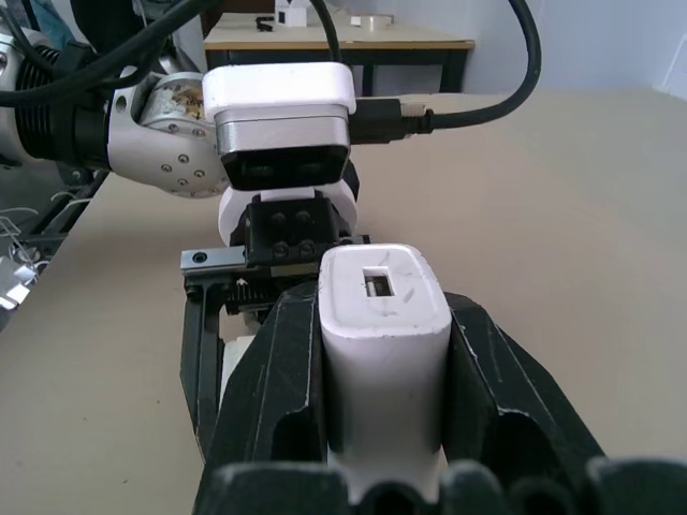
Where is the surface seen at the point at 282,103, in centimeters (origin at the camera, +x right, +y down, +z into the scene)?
(-1.7, -4.7, 13.1)

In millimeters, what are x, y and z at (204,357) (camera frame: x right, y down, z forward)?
(-48, 37, 153)

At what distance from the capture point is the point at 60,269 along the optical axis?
0.259 meters

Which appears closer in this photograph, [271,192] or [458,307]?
[458,307]

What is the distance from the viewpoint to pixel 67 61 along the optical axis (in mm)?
208

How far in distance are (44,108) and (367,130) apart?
0.565 feet

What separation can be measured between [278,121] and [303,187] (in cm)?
4.4

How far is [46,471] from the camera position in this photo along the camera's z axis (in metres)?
0.152

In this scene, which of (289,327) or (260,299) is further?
(260,299)

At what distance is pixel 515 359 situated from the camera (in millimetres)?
65

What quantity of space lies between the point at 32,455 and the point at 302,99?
163 millimetres

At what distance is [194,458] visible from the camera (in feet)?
0.492

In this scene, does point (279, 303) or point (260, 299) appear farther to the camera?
point (260, 299)

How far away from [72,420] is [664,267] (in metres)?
0.338

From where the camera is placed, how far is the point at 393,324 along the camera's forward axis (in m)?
0.069

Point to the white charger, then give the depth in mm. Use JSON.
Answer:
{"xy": [382, 323], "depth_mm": 69}

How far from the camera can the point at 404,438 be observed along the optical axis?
7.6 cm

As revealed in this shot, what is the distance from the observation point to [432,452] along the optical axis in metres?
0.078
